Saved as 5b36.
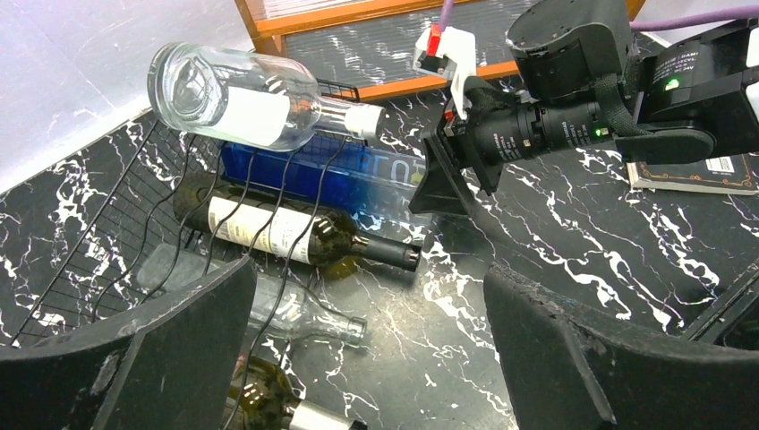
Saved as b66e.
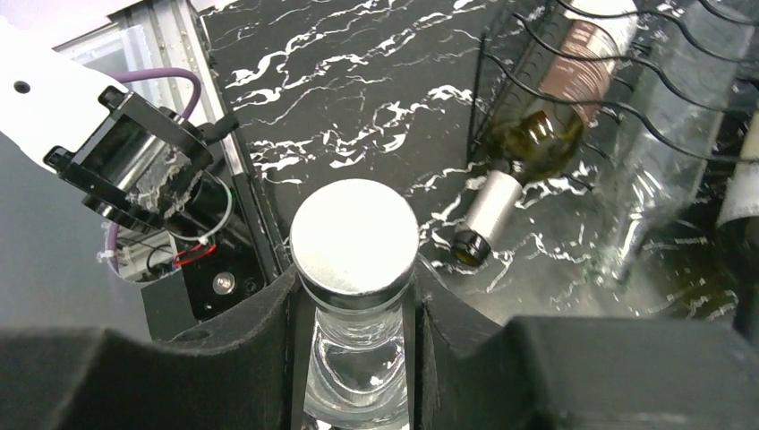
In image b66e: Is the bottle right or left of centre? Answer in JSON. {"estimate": "right"}
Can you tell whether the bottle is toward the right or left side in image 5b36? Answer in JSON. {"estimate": "left"}
